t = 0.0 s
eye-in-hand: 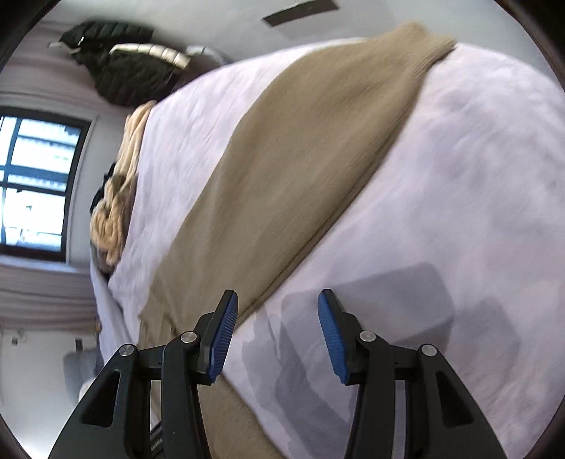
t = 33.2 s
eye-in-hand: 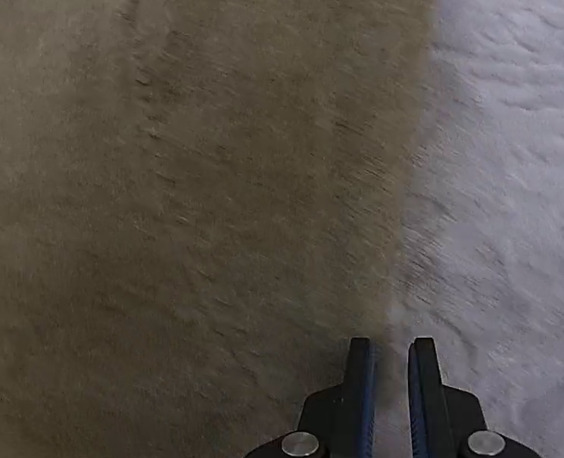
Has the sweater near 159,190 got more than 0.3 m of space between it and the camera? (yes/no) No
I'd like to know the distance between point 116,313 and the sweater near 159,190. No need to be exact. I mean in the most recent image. That's roughly 0.04 m.
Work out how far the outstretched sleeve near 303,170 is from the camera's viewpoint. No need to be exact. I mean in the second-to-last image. Maybe 0.13 m.
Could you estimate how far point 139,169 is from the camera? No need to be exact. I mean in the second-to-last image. 0.48 m from the camera.
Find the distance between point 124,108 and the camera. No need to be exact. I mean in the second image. Its depth is about 0.15 m.
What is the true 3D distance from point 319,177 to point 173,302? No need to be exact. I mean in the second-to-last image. Straight line: 0.25 m.
